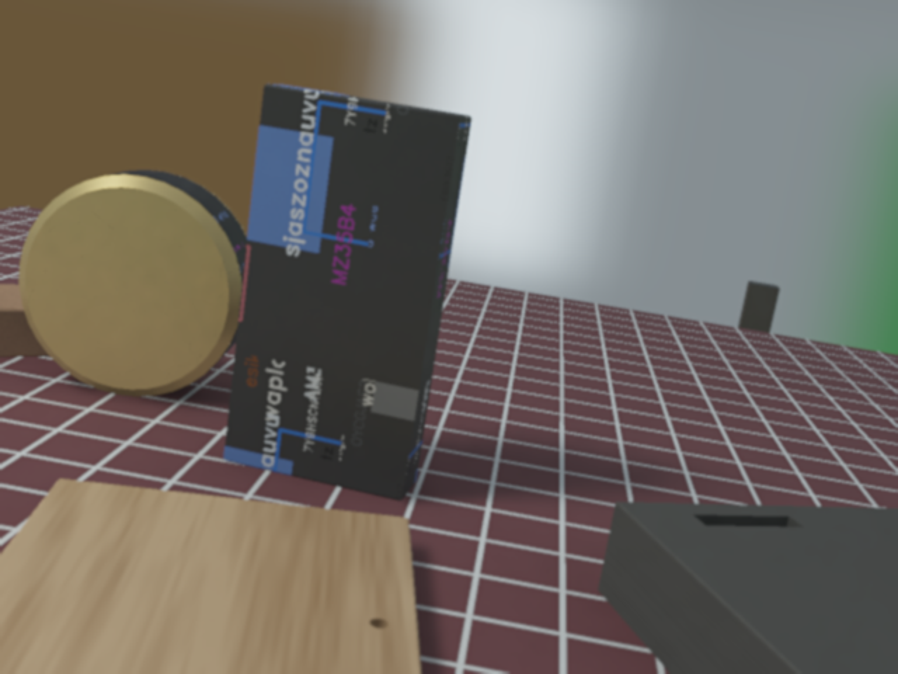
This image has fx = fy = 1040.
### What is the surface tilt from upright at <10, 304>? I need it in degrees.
88 deg

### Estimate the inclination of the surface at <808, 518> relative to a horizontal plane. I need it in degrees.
0 deg

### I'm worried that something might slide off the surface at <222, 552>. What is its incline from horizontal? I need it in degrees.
0 deg

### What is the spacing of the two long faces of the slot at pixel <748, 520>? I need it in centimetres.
0.7 centimeters

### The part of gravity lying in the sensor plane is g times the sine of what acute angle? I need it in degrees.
77 deg

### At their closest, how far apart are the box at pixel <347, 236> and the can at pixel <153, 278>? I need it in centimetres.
3.3 centimeters

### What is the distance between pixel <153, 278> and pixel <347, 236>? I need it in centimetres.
9.8 centimeters

